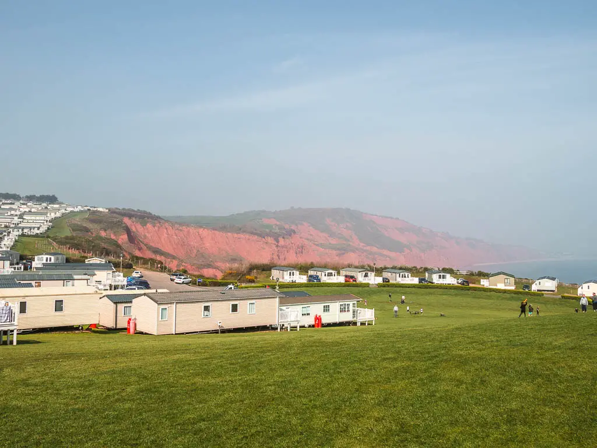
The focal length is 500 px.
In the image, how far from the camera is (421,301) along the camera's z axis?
59.9 meters

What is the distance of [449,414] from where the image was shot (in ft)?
40.8

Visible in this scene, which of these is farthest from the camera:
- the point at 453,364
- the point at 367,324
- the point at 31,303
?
the point at 367,324

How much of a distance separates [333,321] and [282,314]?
496cm

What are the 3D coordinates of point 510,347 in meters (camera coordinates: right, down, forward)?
(7.85, 4.57, 18.67)

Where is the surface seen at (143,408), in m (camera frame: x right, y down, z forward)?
(-3.96, 4.71, 12.90)

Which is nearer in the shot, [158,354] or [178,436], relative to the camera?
[178,436]

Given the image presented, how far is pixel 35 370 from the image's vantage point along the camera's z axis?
16141mm

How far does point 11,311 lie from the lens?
72.7ft

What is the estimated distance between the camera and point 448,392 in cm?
1396

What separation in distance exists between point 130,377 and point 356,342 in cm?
952

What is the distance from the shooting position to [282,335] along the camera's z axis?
1030 inches

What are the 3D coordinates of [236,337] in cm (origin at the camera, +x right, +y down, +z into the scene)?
(-322, 594, 2641)

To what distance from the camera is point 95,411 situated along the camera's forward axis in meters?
12.6

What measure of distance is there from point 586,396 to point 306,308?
1019 inches

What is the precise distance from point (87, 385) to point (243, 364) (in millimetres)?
5002

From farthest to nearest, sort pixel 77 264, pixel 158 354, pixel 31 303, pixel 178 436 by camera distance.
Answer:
1. pixel 77 264
2. pixel 31 303
3. pixel 158 354
4. pixel 178 436

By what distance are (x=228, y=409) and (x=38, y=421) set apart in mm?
4456

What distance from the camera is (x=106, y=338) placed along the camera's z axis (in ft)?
90.1

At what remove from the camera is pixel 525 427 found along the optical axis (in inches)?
456

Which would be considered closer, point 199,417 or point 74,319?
point 199,417

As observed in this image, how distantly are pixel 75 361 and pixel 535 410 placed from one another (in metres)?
14.8
